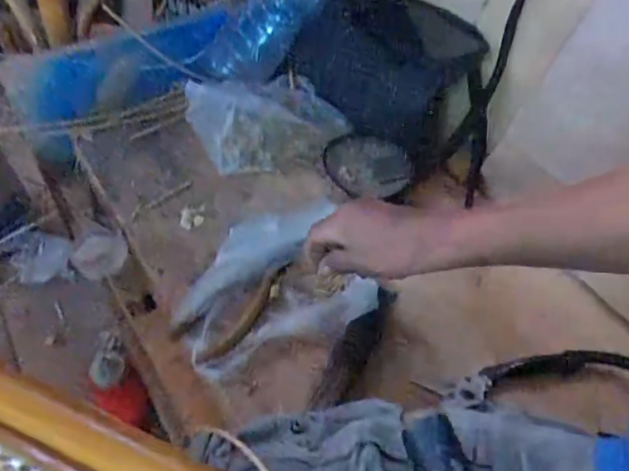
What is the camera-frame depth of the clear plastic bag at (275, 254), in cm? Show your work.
Edges: (192, 350), (378, 288)
Physical span across the line of sight: about 18.3 cm
Apparent span = sqrt((378 - 192)^2 + (350 - 288)^2) = 196 px
Focal length: about 530 px
Distance from the camera = focal length * physical span / apparent span = 530 * 18.3 / 196 = 49.5 cm
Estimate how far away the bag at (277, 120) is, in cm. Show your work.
Edges: (192, 129), (348, 122)
Physical span across the line of sight: about 17.5 cm
Apparent span = sqrt((348 - 192)^2 + (129 - 122)^2) = 156 px
Distance from the camera = focal length * physical span / apparent span = 530 * 17.5 / 156 = 59.5 cm
